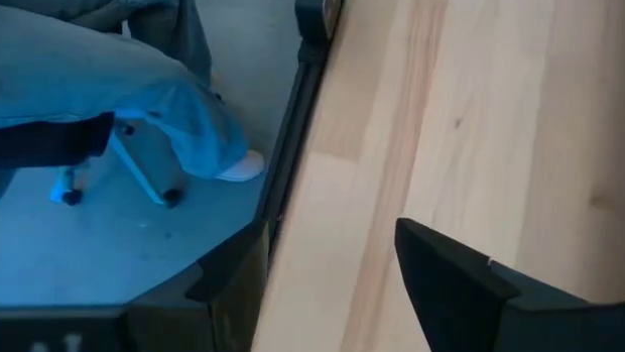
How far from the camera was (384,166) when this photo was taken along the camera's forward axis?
28.9 cm

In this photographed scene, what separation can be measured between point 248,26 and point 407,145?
44.84 inches

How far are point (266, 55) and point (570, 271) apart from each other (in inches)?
44.97

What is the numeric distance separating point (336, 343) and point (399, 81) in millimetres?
234

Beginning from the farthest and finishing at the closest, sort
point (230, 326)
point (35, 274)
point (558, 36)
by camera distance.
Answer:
point (35, 274)
point (558, 36)
point (230, 326)

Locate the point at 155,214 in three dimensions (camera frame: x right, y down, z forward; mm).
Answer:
(-561, 137, 1162)

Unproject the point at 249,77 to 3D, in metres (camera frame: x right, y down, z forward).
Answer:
(-0.231, -0.362, 1.197)

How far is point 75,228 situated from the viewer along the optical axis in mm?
1190

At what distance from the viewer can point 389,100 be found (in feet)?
0.99

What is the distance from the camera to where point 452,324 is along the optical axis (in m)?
0.08

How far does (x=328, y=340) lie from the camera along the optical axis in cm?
26.5

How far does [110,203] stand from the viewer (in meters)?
1.19

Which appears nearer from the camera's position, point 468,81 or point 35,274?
point 468,81

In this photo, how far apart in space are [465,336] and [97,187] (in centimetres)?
141.3

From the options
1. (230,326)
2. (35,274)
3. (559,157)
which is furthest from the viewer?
(35,274)

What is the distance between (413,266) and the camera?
0.10 metres

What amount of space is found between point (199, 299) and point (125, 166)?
4.390 feet

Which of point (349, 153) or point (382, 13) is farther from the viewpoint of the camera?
point (382, 13)

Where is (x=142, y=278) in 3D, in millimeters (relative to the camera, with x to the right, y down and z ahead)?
(-588, 356, 1120)

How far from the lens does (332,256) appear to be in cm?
27.8

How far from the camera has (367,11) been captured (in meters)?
0.32

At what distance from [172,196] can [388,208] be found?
1.03 m
